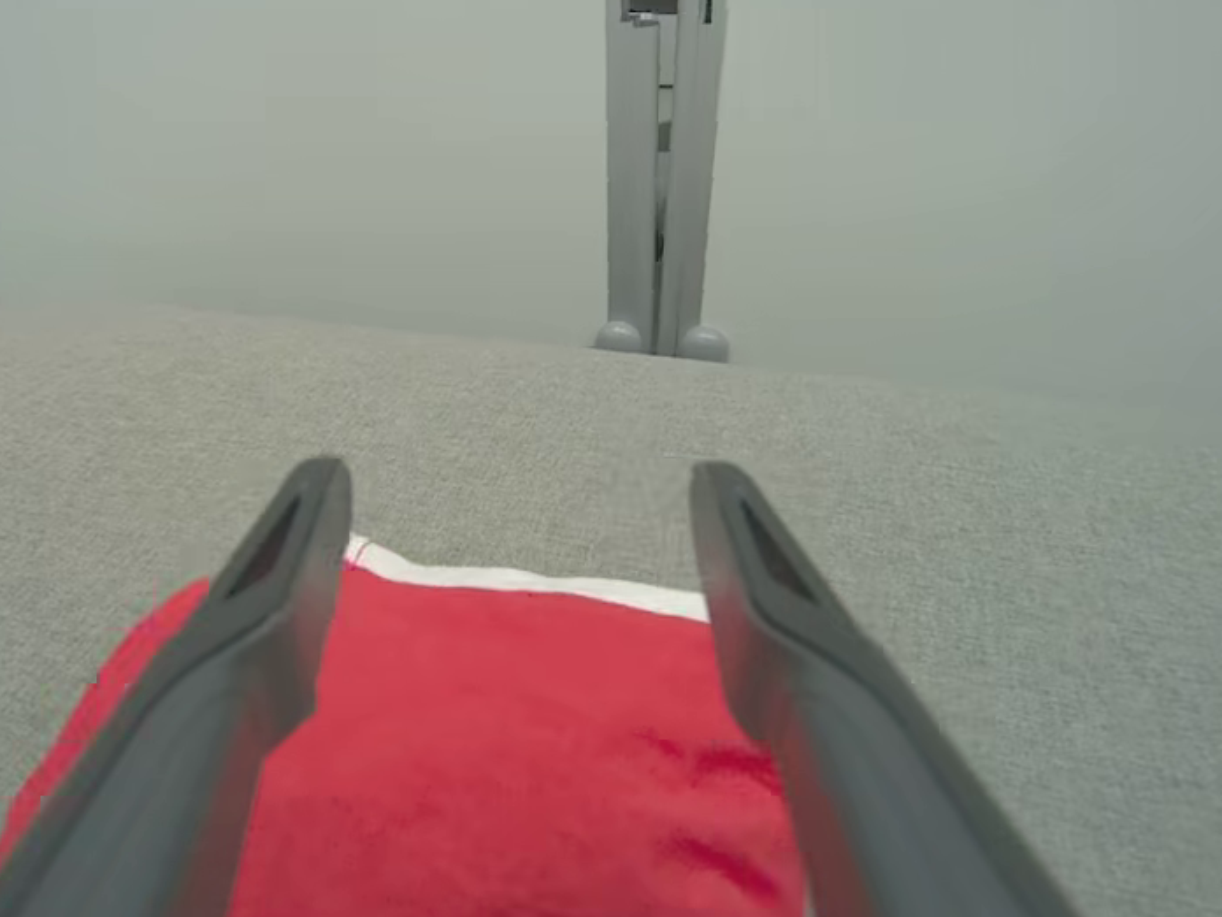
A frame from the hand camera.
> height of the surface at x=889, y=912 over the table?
5.4 inches.
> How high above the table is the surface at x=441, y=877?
1.9 inches.
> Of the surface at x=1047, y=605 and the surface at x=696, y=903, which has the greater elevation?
The surface at x=696, y=903.
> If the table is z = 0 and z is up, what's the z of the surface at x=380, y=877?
1.9 inches.
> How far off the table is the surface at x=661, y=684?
2.0 inches.
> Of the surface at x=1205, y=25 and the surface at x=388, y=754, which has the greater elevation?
The surface at x=1205, y=25.
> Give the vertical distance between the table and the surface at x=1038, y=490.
0.0 inches.
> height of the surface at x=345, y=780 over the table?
2.1 inches.
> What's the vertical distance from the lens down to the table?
7.9 inches.
